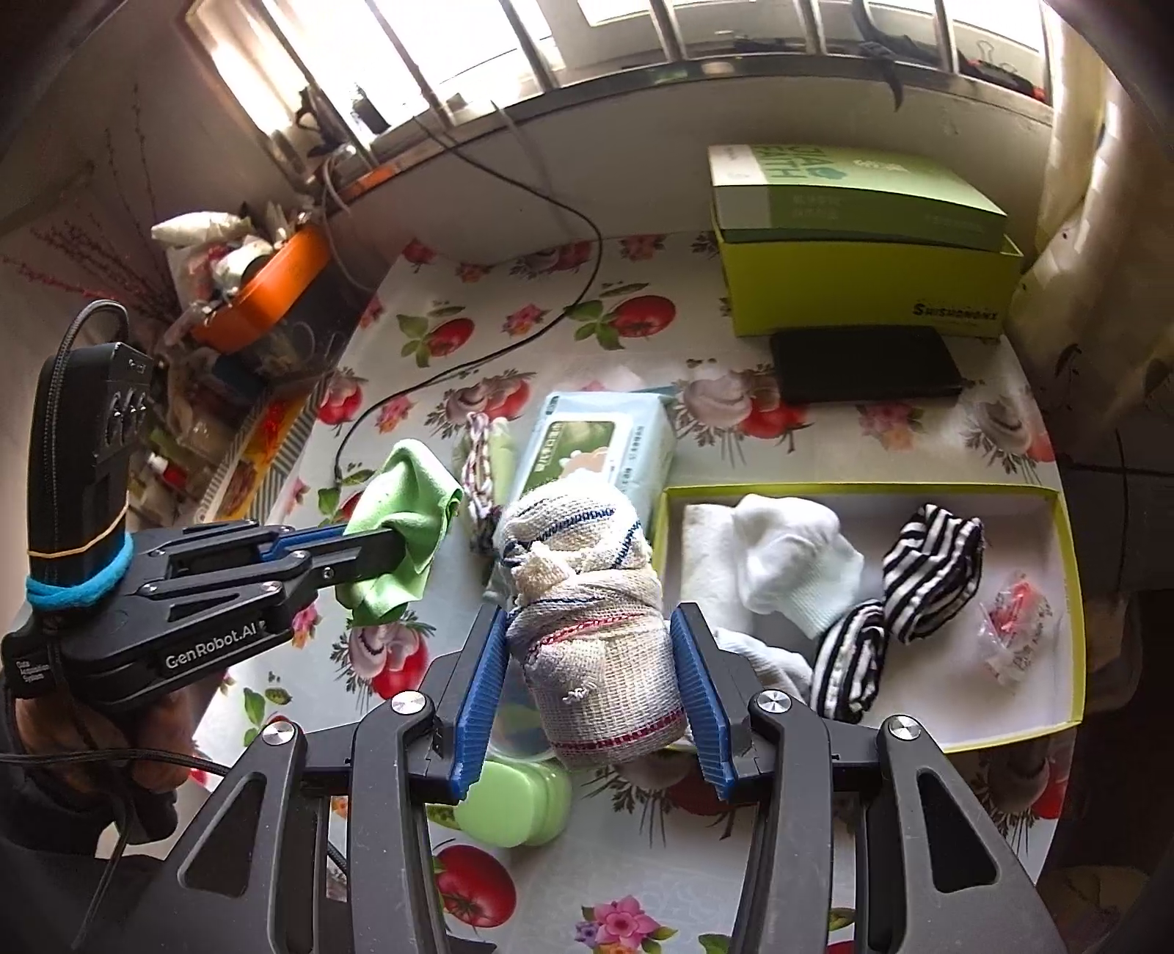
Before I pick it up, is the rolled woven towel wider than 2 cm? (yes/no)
yes
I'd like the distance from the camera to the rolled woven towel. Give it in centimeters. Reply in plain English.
About 10.4 cm.
